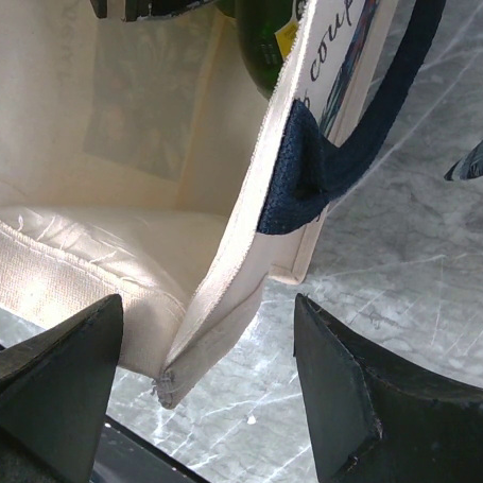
Which way, and how far, should the hand shift sideways to be centered on the green-capped bottle at <266, 21> (m)? Round it.
Probably 0.03 meters to the right.
Tell me the along-axis distance from the gripper's tips to the green-capped bottle at <266, 21>. (in m) Round it.
About 0.16 meters, forward only.
Do you need to move left to be aligned with the navy handle? True or false?
false
